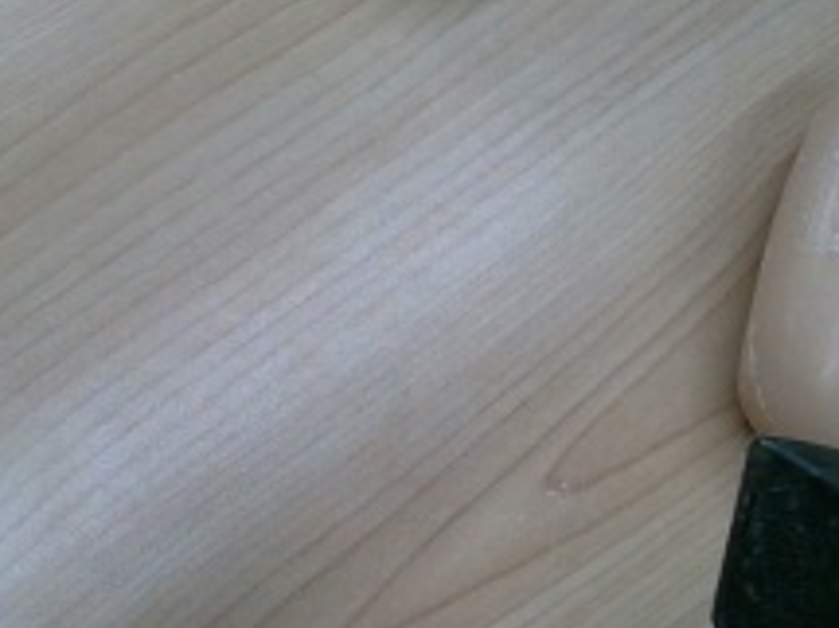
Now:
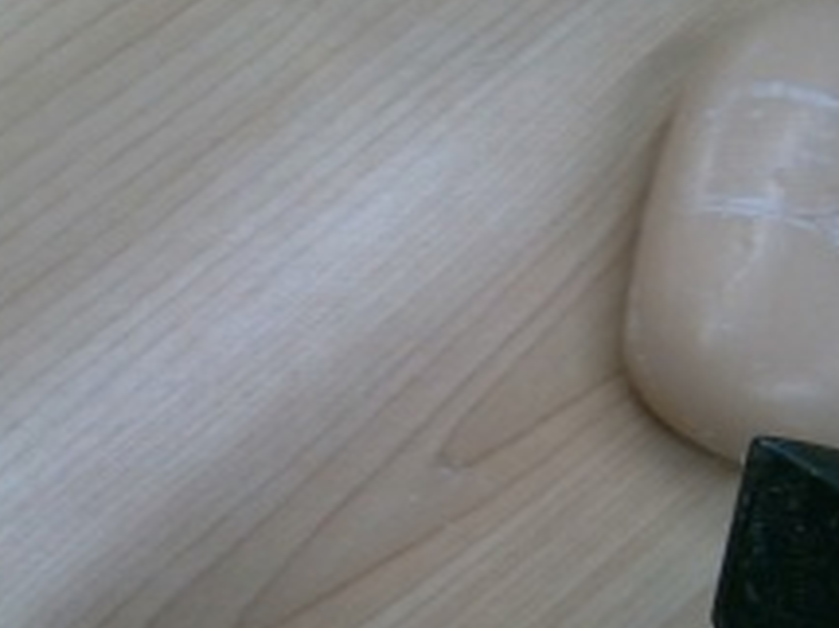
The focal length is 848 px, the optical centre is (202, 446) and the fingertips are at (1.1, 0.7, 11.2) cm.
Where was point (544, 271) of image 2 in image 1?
[658, 302]
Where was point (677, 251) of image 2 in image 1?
[800, 288]
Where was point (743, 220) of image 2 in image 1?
out of view
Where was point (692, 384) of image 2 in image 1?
[812, 420]
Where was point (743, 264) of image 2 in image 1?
out of view
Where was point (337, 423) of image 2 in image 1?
[448, 440]
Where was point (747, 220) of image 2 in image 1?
out of view
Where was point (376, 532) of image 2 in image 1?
[484, 550]
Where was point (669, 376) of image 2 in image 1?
[786, 411]
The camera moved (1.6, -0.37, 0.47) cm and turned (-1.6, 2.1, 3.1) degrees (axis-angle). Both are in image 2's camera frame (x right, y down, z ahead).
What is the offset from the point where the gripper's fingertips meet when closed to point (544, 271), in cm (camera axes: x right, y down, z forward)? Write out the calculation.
Same point in image 1: (658, 302)
Lens distortion: small
Corrected for the turn = (658, 302) rotated by (1.6, -2.1, -3.1) degrees = (612, 257)
Parallax in x = 612 − 544 = 68 px
Pixels from centre = 612 − 202 = 410 px
Depth = (focal length × move right − pixels from centre × move ahead) / parallax = (848 × 1.6 − 410 × 0.47) / 68 = (1356.8 − 192.7) / 68 = 1164.1 / 68 = 17.1 cm
Right of the camera = (x − centre x) × depth / focal length = (544 − 202) × 17.1 / 848 = 6.9 cm
Down from the camera = (y − centre y) × depth / focal length = (271 − 446) × 17.1 / 848 = -3.5 cm
Offset = (right, down, depth) − fingertips = (6.9, -3.5, 17.1) − (1.1, 0.7, 11.2) = (5.8, -4.2, 5.9) cm
Between the fingers? no
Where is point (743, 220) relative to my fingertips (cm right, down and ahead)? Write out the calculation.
Same point in image 1: out of view, so can't triangulate
Depth by eye ≈ 14.1 cm
Right of the camera = (x − centre x) × depth / focal length = (743 − 202) × 14.1 / 848 = 9.0 cm
Down from the camera = (y − centre y) × depth / focal length = (220 − 446) × 14.1 / 848 = -3.8 cm
Offset = (right, down, depth) − fingertips = (9.0, -3.8, 14.1) − (1.1, 0.7, 11.2) = (7.9, -4.5, 2.9) cm
Between the fingers? no
